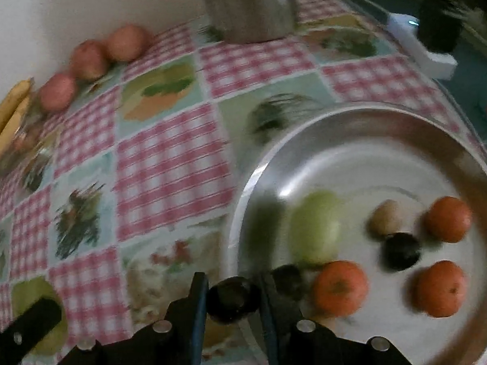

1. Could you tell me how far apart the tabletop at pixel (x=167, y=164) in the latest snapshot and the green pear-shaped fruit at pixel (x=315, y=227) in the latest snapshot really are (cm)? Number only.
15.5
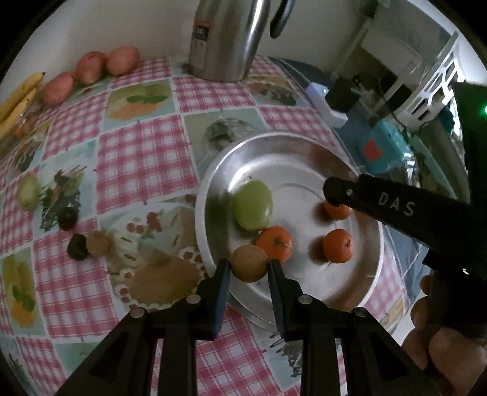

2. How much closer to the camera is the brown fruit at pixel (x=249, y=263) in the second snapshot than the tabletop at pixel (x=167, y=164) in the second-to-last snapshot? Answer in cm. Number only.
12.0
